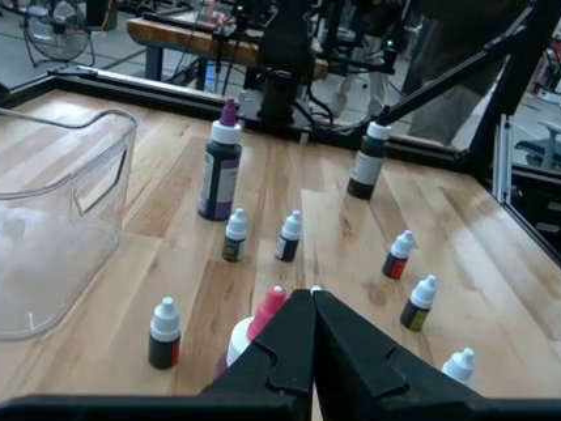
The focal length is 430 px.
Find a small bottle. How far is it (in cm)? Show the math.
Pixel: (370, 156)
Endpoints: (358, 196), (379, 125)
Apparent span = √((379 - 358)² + (196 - 125)²) = 74 px
Physical span ≈ 9.3 cm
Depth = focal length · physical span / apparent span = 430 · 9.3 / 74 = 54.0 cm
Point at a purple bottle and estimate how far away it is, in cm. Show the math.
Pixel: (221, 161)
Endpoints: (213, 220), (231, 98)
Apparent span = √((231 - 213)² + (220 - 98)²) = 123 px
Physical span ≈ 11.9 cm
Depth = focal length · physical span / apparent span = 430 · 11.9 / 123 = 41.6 cm
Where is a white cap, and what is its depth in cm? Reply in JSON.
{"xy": [460, 365], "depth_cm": 26.2}
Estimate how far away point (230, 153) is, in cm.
39.7
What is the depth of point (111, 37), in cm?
386.8
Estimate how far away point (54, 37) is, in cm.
365.1
